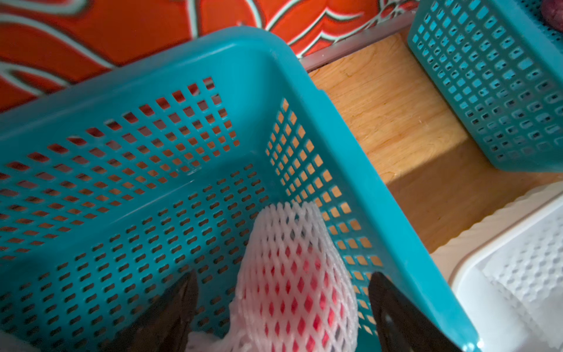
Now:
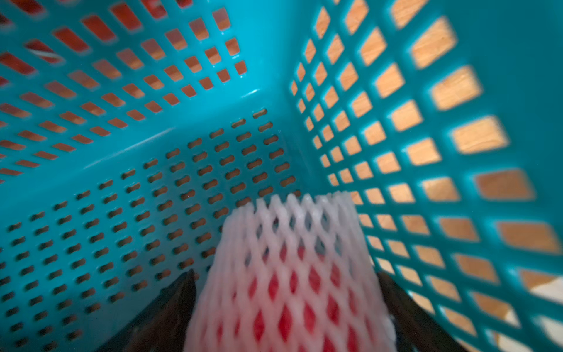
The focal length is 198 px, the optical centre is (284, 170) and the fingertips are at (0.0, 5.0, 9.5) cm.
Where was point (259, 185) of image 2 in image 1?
[250, 211]
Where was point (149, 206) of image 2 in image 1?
[177, 232]
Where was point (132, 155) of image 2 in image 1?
[165, 201]
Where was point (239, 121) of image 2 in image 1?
[235, 173]
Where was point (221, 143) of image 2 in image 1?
[224, 187]
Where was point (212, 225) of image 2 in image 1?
[220, 240]
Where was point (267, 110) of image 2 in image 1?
[252, 164]
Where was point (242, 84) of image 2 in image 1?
[237, 151]
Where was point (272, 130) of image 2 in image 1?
[257, 176]
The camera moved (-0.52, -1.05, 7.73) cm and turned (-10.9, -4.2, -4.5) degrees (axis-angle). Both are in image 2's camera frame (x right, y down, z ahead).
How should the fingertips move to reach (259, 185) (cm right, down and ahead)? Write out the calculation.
Same point in image 1: (250, 211)
Lens distortion: small, but non-square pixels can throw off triangulation
Depth by eye ~ 12.5 cm
Right of the camera = (x - centre x) * depth / focal length = (259 - 284) * 12.5 / 198 = -1.6 cm
Down from the camera = (y - centre y) * depth / focal length = (185 - 170) * 12.5 / 198 = 0.9 cm
From the fingertips = (right, down, depth) - fingertips = (-1.6, 0.9, 12.5) - (0.0, 5.0, 9.5) = (-1.6, -4.1, 3.0) cm
Between the fingers? no
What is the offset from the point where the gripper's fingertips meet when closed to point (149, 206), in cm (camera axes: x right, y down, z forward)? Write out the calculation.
Same point in image 1: (177, 232)
Lens distortion: small
Without the rotation = (177, 232) rotated by (10.9, 4.2, 4.5) degrees = (196, 184)
Parallax in x = 196 - 149 = 47 px
Pixels from centre = 196 - 284 = -88 px
Depth = (focal length * move right - pixels from centre * move ahead) / parallax = (198 * (-0.52) - (-88) * 7.73) / 47 = (-102.96 - (-680.24)) / 47 = 577.28 / 47 = 12.3 cm
Right of the camera ~ -8.5 cm
Down from the camera ~ 2.1 cm
From the fingertips = (right, down, depth) - fingertips = (-8.5, 2.1, 12.3) - (0.0, 5.0, 9.5) = (-8.5, -2.9, 2.8) cm
Between the fingers? no
